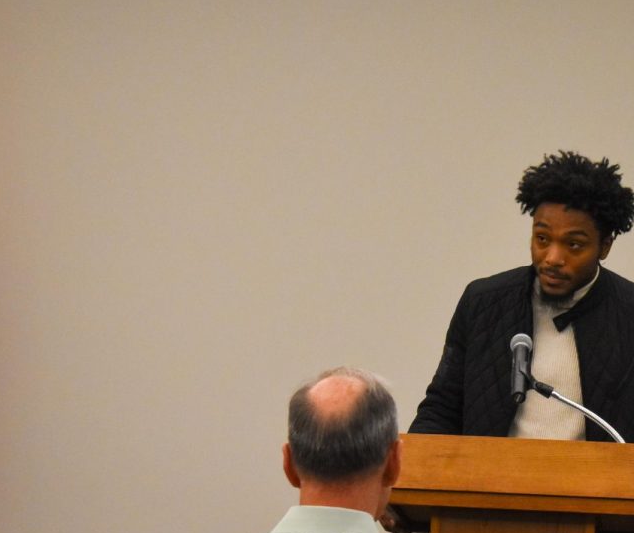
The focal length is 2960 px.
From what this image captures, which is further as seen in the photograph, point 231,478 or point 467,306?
point 231,478

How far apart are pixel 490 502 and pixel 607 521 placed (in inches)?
10.9

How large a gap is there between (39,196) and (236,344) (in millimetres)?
983

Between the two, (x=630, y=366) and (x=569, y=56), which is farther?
(x=569, y=56)

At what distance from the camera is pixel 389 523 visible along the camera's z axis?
6623mm

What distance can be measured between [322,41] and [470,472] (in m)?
5.32

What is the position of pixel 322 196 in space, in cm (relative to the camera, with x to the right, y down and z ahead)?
(2, -26, 1109)

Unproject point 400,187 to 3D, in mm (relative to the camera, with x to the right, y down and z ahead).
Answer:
(311, -294, 10993)

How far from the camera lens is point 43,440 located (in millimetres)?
11208

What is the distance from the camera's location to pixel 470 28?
1106 cm

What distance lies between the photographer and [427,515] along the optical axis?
6.49 metres

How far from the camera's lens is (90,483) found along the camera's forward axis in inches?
438

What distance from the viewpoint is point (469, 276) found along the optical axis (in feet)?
35.7

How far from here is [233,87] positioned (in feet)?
37.0

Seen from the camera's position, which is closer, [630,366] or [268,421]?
[630,366]

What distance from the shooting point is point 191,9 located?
37.3 feet

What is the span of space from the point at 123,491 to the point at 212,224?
106 cm

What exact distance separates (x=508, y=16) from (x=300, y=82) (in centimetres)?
83

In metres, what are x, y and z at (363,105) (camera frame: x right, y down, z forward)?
(0.18, -0.60, 11.10)

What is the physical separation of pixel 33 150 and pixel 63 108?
198mm

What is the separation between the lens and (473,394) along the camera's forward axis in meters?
7.48
